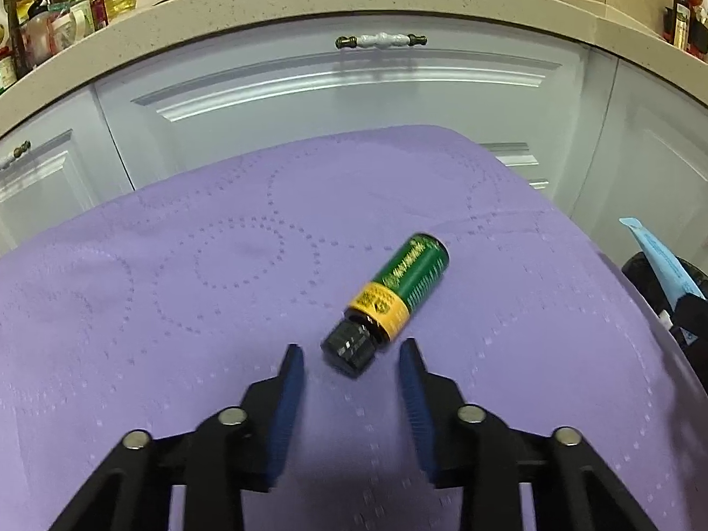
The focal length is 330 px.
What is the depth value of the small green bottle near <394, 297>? Close to 13.4 cm.
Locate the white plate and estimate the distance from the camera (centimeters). I can't tell, because I don't see any white plate.
